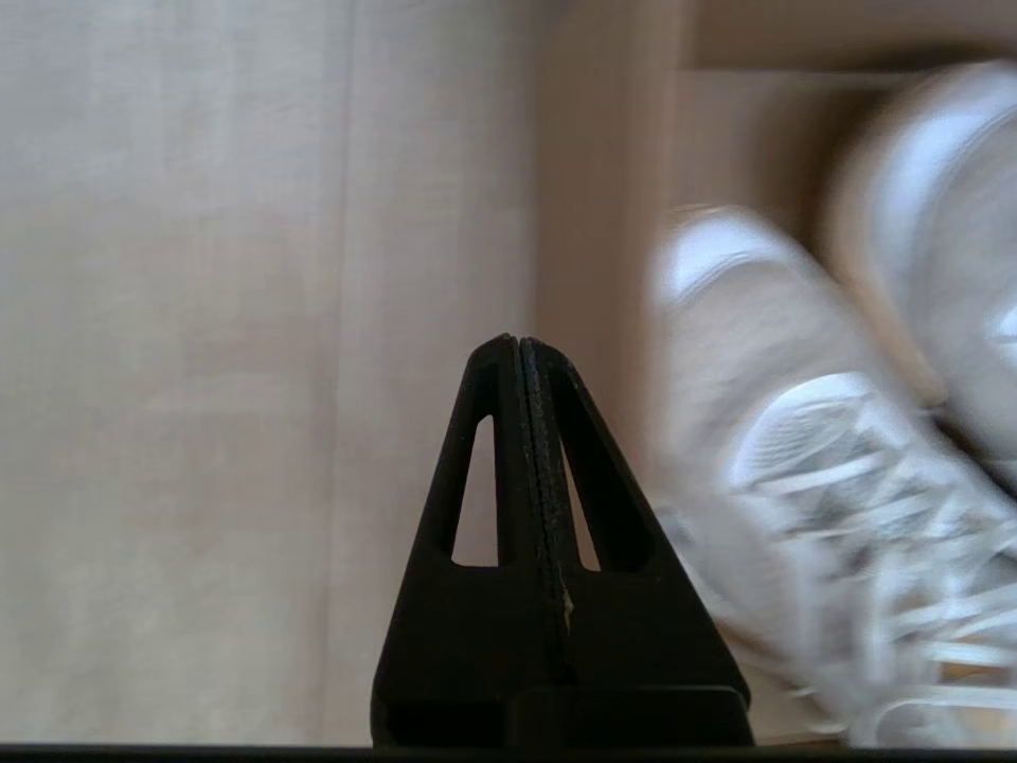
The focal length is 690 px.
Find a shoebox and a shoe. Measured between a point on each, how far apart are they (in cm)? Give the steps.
Shoebox: at (709, 96), depth ~ 27.3 cm
Shoe: at (978, 245), depth ~ 23.1 cm
Difference in the image plane ~ 10.2 cm
Depth difference = 27.3 - 23.1 = 4.2 cm
Distance = sqrt(difference in the image plane**2 + depth difference**2) = sqrt(10.2**2 + 4.2**2) = 11.0 cm
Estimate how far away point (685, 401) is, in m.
0.233
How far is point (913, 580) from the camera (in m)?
0.228
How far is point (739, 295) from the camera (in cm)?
22.6
